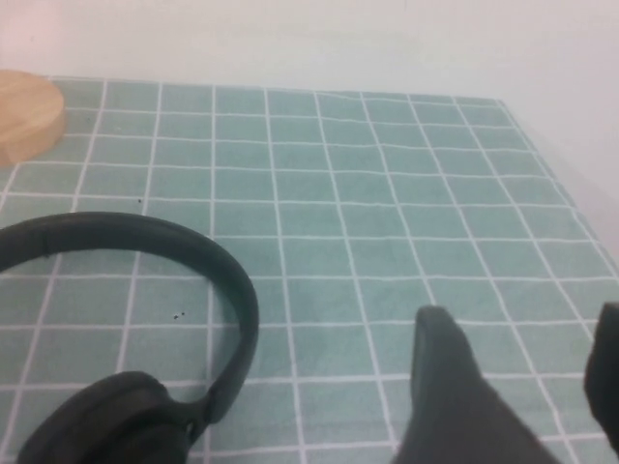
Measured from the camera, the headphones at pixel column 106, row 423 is 0.24 meters away.
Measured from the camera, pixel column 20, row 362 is 0.33 meters away.
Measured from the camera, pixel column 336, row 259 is 0.42 meters away.
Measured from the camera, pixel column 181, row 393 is 0.33 meters away.
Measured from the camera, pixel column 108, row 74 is 0.58 meters away.
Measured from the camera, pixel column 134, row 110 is 0.54 meters away.
